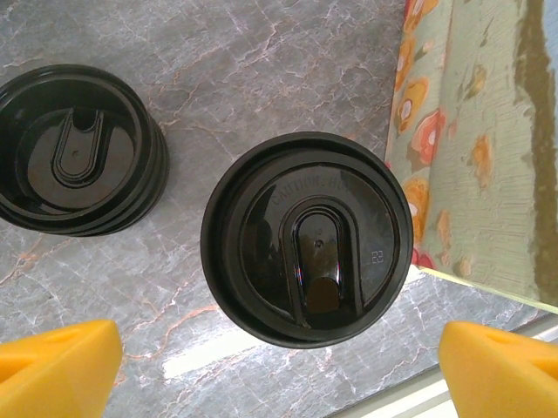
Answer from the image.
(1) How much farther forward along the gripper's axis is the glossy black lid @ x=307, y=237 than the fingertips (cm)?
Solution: 4.4 cm
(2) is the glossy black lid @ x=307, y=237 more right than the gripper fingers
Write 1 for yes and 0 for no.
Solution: 1
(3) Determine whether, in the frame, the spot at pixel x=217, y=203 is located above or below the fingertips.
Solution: above
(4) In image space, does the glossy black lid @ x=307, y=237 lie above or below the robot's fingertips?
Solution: above
